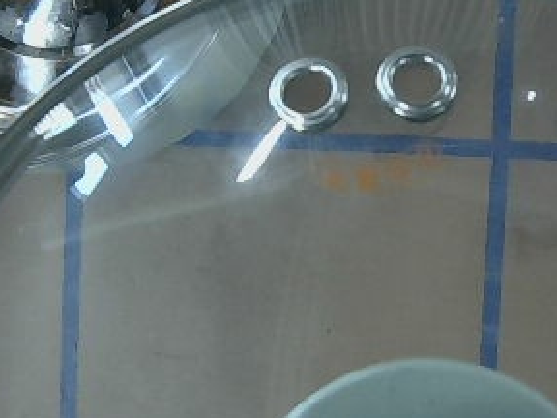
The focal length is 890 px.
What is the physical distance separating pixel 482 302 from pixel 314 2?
31.5 centimetres

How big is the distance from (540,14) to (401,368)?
91mm

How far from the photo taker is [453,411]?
0.504 ft

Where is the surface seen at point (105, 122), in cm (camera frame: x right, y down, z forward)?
(-4.2, -2.1, 22.2)

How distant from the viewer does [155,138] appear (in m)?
0.231

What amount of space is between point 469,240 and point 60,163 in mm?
304

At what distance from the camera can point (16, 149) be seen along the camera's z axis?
215 mm

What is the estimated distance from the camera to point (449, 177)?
0.480m

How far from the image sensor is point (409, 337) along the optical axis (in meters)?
0.491

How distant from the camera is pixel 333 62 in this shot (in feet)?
0.721

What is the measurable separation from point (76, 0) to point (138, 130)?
264mm

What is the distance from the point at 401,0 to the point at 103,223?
0.314 ft

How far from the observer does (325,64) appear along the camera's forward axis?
220 mm

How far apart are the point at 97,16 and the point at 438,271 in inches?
8.89

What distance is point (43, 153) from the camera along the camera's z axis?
0.723ft

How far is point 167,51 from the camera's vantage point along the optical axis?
0.214 metres

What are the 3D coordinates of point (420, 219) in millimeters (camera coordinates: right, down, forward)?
(78, 6, 486)

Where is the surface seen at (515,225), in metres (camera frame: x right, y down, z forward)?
(0.128, 0.009, 0.475)
